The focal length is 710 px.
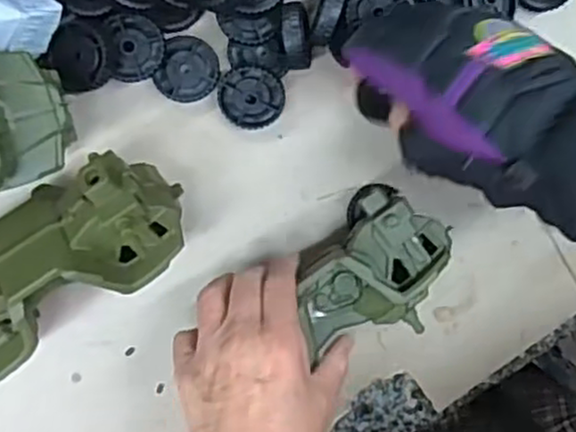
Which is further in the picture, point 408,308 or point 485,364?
point 485,364

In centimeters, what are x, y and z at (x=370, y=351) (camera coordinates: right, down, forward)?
(6.0, 9.6, 51.8)

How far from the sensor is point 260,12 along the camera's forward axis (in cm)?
46.6

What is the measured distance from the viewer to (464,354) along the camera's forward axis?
52.3 centimetres

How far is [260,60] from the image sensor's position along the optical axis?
0.495 metres

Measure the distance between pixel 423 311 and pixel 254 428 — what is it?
0.583 ft

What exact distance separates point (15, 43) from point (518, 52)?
0.965ft

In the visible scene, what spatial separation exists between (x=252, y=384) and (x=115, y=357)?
0.148 metres

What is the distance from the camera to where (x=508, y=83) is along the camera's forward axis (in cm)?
35.7

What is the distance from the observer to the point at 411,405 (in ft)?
1.722

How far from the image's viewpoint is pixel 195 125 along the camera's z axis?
50.3 centimetres

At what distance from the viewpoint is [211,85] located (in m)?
0.496

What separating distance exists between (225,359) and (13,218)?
16.1 cm

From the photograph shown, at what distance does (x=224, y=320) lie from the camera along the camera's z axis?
17.12 inches

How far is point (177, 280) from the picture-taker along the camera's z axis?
1.661 ft

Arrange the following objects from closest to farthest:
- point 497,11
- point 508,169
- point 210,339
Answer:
point 508,169 → point 210,339 → point 497,11

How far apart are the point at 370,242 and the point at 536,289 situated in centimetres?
15.5

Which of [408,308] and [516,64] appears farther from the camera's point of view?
[408,308]

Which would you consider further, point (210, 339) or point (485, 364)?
point (485, 364)

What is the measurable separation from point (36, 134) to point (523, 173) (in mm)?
282

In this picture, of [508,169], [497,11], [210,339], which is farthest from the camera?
[497,11]

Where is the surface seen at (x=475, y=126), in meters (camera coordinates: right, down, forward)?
(0.097, -0.046, 0.359)

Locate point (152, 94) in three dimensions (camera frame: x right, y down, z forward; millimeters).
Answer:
(-92, -84, 500)
